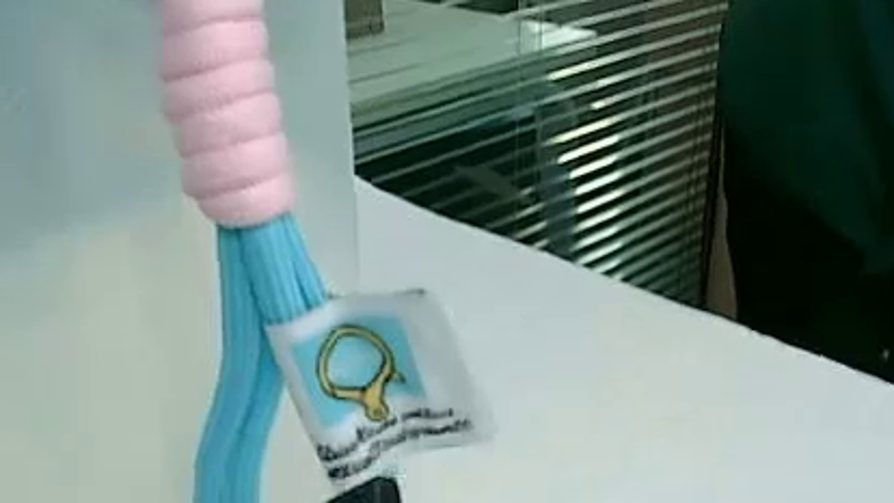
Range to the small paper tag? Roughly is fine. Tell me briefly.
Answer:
I'd estimate 14 centimetres.
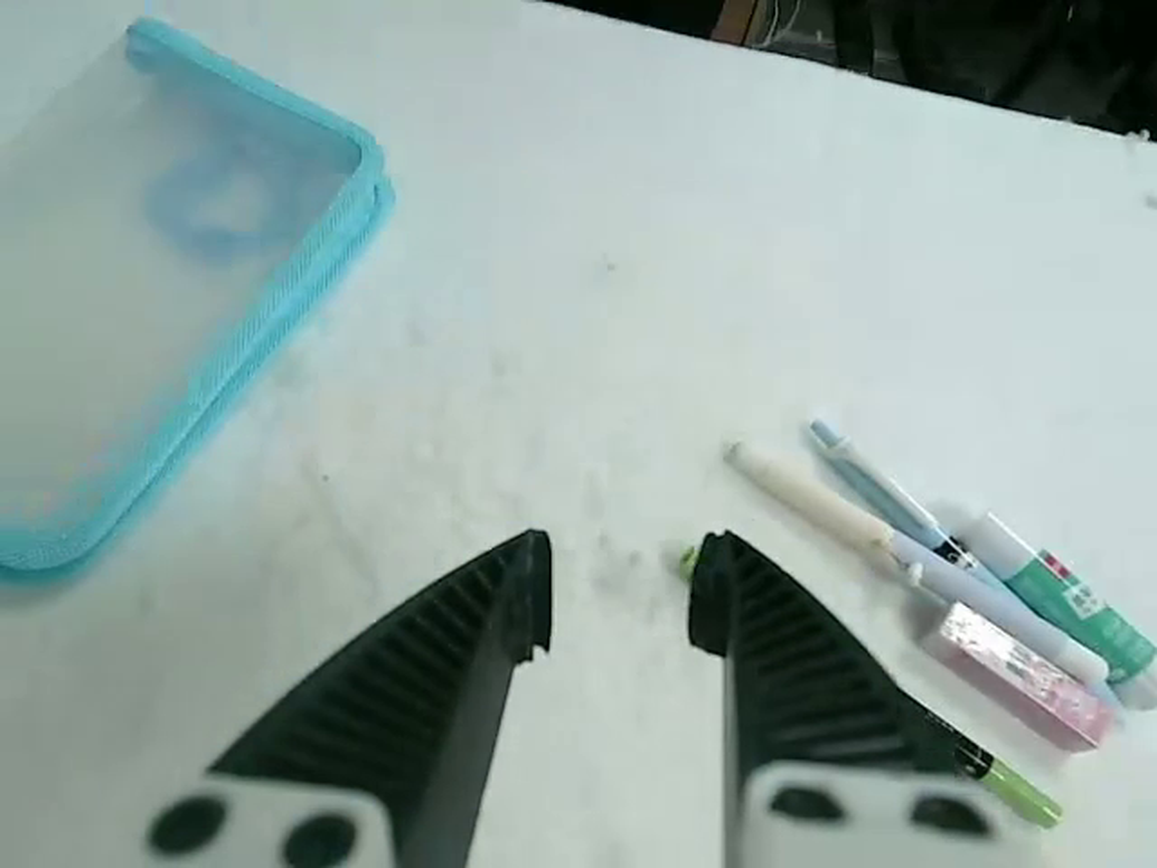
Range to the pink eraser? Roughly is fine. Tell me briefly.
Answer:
I'd estimate 27 centimetres.
